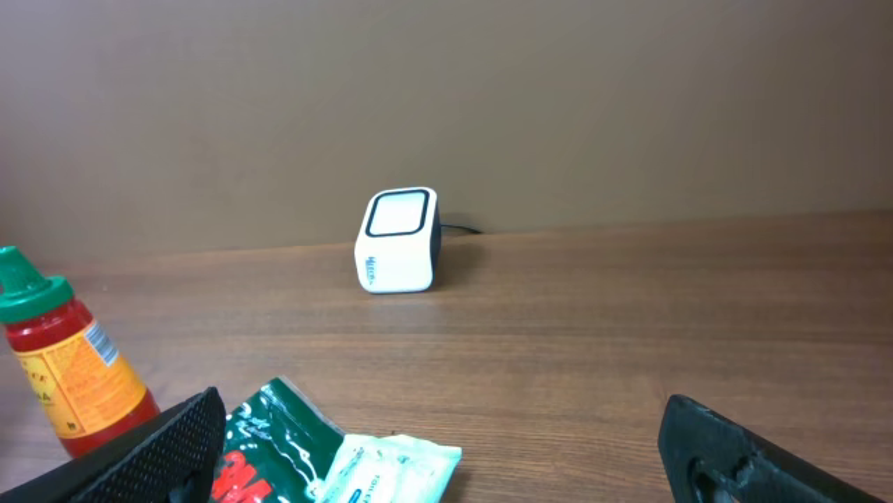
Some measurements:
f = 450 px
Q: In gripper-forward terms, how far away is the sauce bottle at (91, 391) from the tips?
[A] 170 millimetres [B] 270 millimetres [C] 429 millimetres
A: A
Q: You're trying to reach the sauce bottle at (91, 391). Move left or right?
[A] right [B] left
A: B
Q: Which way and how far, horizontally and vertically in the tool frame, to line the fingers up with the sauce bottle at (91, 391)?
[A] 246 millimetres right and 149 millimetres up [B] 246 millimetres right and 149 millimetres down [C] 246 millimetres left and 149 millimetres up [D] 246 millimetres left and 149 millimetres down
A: D
